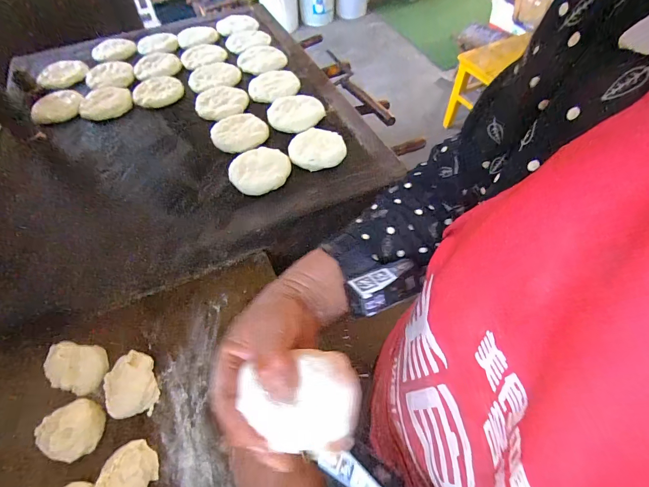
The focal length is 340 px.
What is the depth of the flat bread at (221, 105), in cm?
79.6
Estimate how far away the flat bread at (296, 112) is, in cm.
76.6
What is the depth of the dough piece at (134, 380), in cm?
49.7
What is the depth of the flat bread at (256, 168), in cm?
66.3
